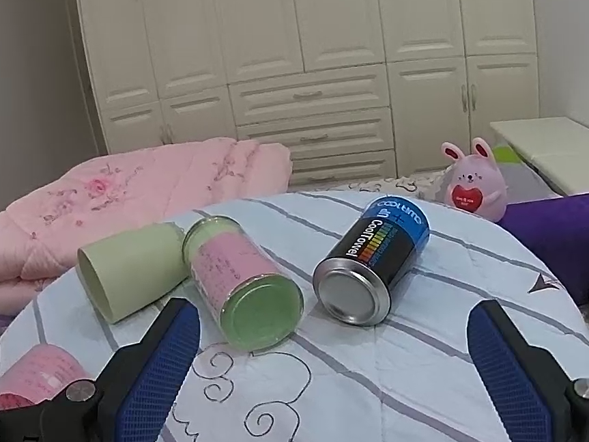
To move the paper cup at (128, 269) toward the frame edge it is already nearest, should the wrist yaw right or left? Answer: right
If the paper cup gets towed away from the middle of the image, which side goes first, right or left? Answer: left
